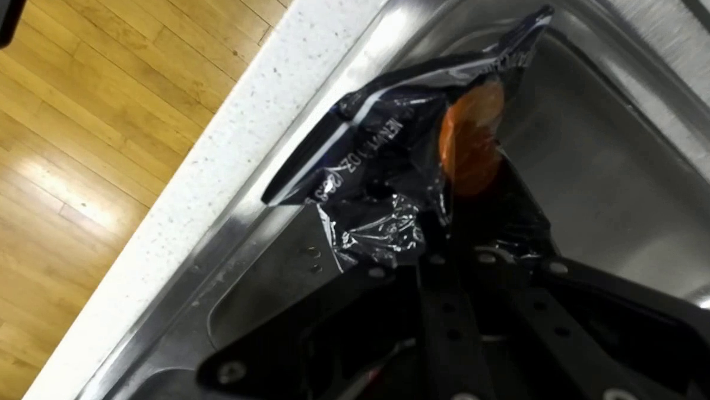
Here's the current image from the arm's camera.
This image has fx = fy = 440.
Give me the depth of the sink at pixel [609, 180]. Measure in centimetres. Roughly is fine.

27

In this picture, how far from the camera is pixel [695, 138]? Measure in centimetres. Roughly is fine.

24

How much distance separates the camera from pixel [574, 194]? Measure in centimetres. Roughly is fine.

27

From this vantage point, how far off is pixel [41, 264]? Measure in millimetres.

1514

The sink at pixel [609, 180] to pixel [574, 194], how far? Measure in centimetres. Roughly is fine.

2

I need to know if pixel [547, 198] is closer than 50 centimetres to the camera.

Yes.

